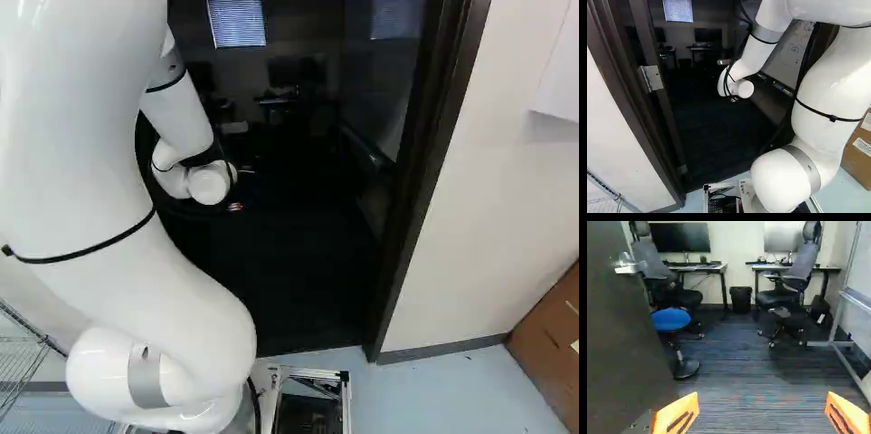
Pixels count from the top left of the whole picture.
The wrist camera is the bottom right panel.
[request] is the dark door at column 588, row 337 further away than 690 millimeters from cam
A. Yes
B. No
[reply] B
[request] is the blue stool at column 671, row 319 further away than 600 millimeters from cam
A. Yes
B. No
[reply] A
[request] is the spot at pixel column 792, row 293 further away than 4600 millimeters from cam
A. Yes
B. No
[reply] B
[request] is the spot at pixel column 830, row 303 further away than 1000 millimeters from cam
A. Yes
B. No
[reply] A
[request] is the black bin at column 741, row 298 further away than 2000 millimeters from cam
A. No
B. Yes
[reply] B
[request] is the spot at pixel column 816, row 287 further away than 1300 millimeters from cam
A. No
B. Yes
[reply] B
